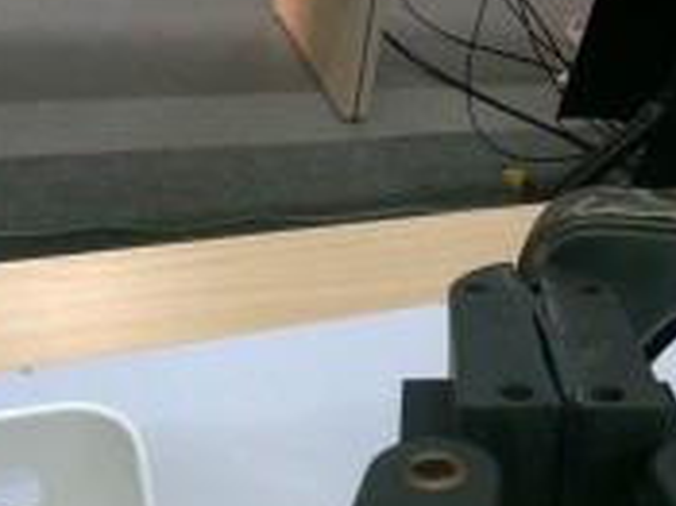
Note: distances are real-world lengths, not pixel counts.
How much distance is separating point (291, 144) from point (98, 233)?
0.46 meters

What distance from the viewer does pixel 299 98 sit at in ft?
6.38

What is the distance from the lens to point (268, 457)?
1.155ft

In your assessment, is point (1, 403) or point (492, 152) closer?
point (1, 403)

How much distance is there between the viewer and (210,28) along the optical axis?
2160 mm

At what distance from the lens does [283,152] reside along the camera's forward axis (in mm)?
1766

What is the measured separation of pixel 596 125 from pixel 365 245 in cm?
141.5

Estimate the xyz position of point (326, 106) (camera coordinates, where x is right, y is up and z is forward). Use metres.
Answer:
(-0.019, 0.330, 1.926)

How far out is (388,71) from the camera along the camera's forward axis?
209.0cm

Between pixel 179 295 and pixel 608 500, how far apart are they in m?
0.39

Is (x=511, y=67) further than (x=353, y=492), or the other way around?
(x=511, y=67)

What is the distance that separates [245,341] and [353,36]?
1.48m

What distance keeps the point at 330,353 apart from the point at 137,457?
0.18 metres

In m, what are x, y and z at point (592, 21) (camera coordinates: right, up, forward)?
(0.470, 0.426, 1.504)

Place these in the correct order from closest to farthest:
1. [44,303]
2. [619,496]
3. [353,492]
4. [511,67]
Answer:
[619,496]
[353,492]
[44,303]
[511,67]

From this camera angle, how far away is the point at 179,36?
2.10 metres

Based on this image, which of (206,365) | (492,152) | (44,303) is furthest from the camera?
(492,152)

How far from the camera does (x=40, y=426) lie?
242mm

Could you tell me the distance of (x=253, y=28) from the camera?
2191 mm

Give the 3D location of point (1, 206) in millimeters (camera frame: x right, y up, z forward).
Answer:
(-567, 78, 1530)

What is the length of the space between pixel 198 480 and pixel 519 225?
28.4 cm

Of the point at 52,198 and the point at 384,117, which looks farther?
the point at 384,117

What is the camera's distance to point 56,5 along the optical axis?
2.15 metres
